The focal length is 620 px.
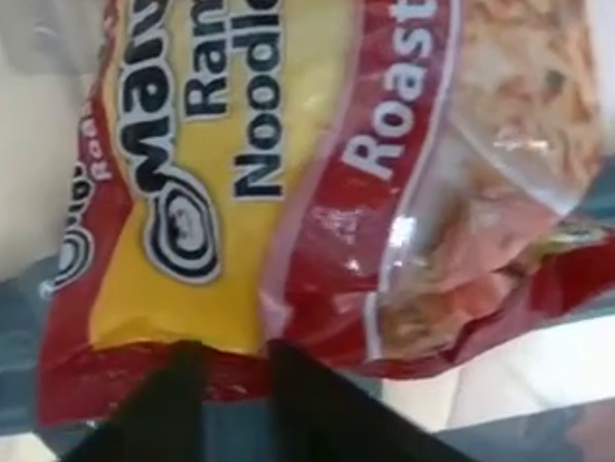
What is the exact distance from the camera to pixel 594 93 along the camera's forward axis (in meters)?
0.13

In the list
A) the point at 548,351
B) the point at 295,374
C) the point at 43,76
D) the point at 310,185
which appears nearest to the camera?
the point at 295,374

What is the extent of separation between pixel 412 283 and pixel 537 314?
0.102 feet

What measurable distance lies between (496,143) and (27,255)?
0.17 m

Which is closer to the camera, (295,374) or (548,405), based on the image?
(295,374)

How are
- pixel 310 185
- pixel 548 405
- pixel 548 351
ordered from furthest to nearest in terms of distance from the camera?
pixel 548 405, pixel 548 351, pixel 310 185

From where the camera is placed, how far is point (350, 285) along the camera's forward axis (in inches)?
4.45

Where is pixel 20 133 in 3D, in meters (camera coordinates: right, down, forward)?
(-0.089, -0.030, 0.181)

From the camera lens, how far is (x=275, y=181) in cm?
11.0

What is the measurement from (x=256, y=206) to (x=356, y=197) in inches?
0.69

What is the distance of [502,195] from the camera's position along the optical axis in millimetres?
121

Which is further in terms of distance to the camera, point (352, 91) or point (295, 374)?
point (352, 91)

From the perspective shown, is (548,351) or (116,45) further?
(548,351)

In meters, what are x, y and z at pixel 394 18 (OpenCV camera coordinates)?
(0.014, -0.037, 0.114)

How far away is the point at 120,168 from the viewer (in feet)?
0.36

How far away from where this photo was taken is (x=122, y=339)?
10.4 cm

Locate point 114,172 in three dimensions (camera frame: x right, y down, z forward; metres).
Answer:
(-0.035, -0.011, 0.110)

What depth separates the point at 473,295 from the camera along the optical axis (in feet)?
0.40

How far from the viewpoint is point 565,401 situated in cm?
38.4

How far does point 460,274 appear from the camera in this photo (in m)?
0.12

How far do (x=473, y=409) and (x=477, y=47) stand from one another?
0.945 feet
